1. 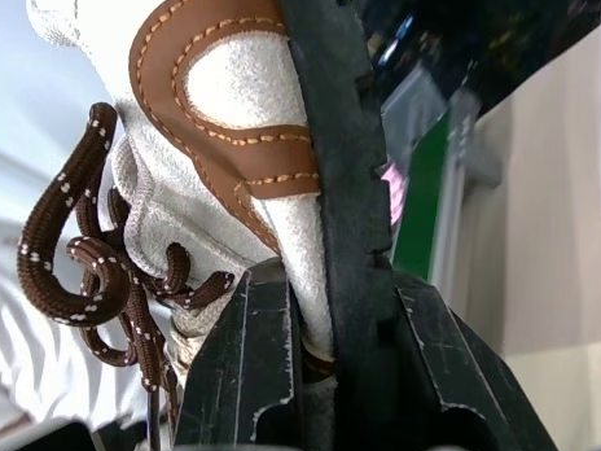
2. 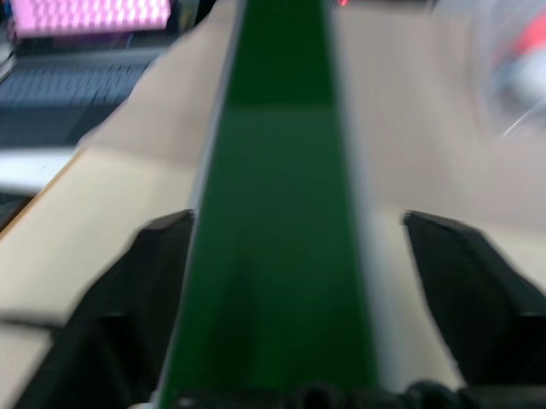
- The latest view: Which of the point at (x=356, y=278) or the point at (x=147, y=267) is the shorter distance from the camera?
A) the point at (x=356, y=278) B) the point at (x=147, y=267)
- B) the point at (x=147, y=267)
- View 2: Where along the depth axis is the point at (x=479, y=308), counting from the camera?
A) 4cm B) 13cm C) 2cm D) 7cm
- D) 7cm
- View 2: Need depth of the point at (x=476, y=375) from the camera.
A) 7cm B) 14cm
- A) 7cm
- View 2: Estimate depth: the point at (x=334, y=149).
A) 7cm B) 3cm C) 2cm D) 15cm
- D) 15cm
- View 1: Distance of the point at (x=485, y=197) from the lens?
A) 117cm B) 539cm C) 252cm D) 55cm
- D) 55cm
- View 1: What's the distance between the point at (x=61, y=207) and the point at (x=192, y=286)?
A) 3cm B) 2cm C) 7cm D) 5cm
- A) 3cm
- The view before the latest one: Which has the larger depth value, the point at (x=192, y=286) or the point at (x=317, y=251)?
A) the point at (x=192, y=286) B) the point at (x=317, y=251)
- A) the point at (x=192, y=286)
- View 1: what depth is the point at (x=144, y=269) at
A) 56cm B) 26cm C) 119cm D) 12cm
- D) 12cm
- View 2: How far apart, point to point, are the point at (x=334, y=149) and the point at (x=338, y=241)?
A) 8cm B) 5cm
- B) 5cm
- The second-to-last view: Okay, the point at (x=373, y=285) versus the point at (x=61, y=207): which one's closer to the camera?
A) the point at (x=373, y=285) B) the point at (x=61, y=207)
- A) the point at (x=373, y=285)
